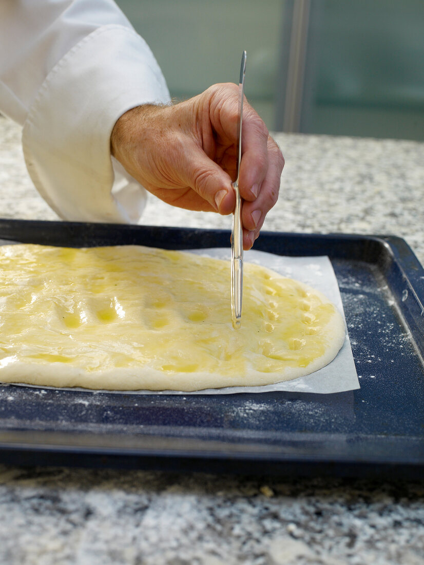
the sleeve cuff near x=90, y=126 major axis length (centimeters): 16.0
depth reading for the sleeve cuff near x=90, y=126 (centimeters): 62.6
